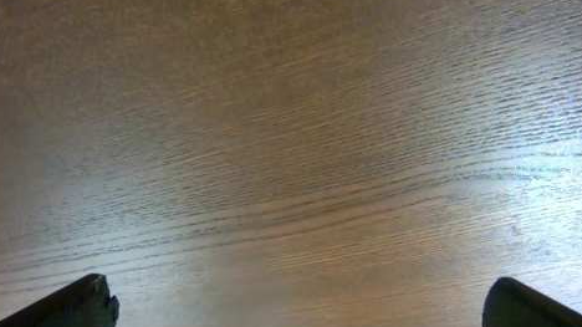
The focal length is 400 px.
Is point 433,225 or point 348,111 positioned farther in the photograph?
point 433,225

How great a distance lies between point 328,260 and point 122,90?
0.16 m

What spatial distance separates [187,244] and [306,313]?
10.1 cm

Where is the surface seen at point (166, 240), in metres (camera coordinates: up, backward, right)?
(-0.051, -0.269, -0.082)

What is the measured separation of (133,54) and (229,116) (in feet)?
0.19

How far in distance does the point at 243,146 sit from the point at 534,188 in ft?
0.54

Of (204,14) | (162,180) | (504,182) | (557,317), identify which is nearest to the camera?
(557,317)

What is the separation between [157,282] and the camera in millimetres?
293

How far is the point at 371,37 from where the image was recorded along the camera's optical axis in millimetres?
187

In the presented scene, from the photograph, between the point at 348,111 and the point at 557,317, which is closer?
the point at 557,317

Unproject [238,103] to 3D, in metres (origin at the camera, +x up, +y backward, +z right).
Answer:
(0.031, -0.211, -0.028)

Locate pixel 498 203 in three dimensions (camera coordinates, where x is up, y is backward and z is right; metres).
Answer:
(-0.023, -0.230, 0.119)

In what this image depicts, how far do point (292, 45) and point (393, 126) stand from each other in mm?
67

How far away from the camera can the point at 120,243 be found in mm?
275

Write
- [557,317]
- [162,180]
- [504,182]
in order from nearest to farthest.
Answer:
[557,317] → [504,182] → [162,180]

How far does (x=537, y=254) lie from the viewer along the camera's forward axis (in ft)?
0.81

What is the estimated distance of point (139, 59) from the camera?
203 mm

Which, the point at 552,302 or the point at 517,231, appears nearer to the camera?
the point at 552,302

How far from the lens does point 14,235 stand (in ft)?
0.92

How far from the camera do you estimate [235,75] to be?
0.20 metres

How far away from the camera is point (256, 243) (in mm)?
263

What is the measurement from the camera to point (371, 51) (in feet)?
0.62

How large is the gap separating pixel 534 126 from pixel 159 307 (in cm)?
27.7
